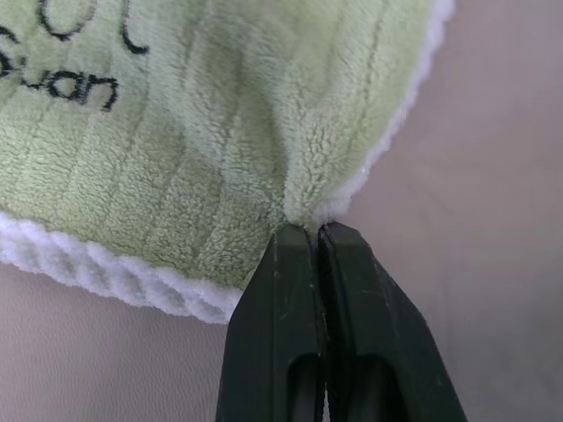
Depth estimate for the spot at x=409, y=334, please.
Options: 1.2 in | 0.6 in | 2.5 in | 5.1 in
2.5 in
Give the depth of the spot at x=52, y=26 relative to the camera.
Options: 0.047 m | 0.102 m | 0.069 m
0.102 m
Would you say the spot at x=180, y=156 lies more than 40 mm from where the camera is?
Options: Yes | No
Yes
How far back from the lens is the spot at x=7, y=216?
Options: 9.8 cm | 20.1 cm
9.8 cm
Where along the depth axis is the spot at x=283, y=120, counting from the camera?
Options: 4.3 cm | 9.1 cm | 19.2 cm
9.1 cm
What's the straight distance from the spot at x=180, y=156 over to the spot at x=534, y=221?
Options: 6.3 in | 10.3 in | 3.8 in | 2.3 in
3.8 in
